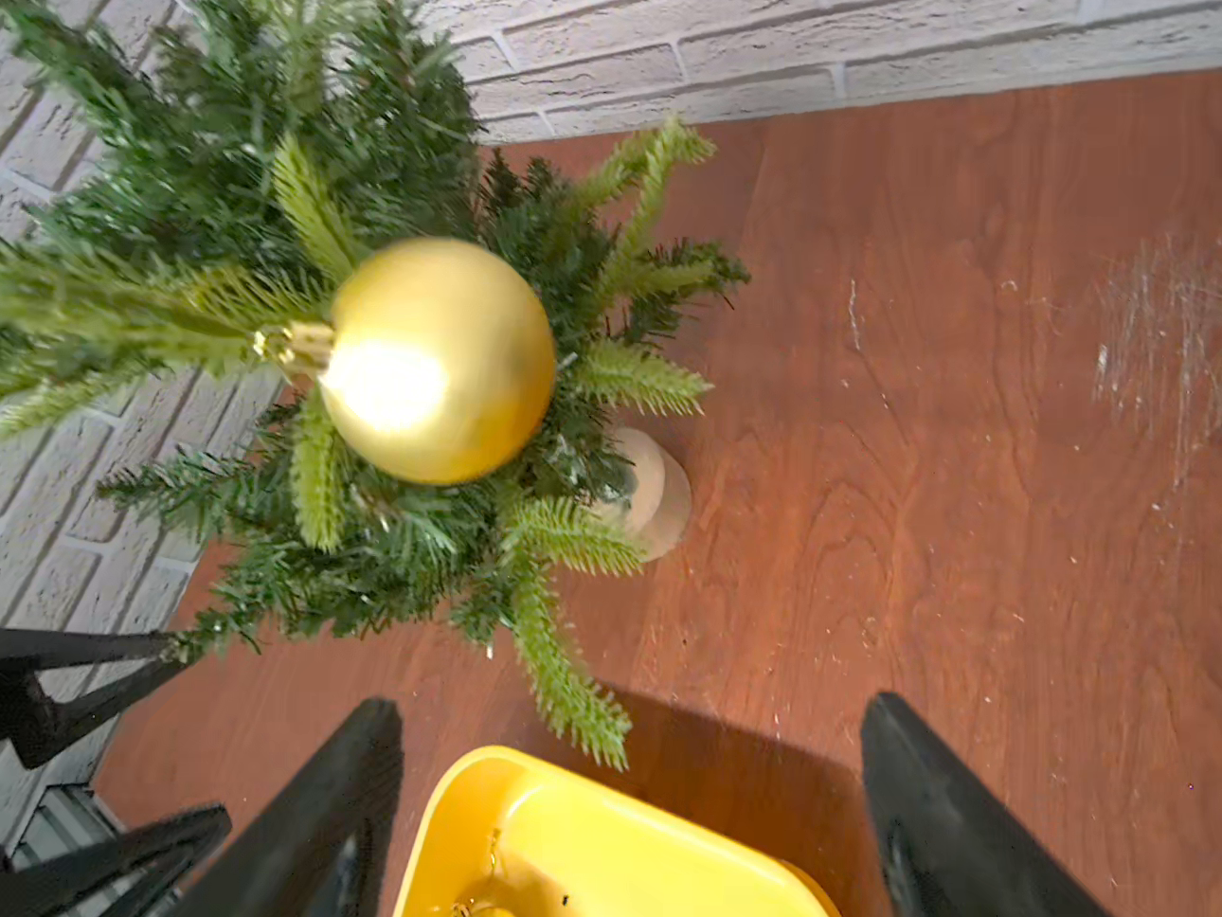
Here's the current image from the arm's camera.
please estimate depth for the matte gold ball
No need to be exact. Answer in a sentence.

The depth of the matte gold ball is 15 centimeters.

What gripper opening do I need for the matte gold ball? No need to be exact. Answer in a sentence.

Measured across, the matte gold ball comes to 5 centimeters.

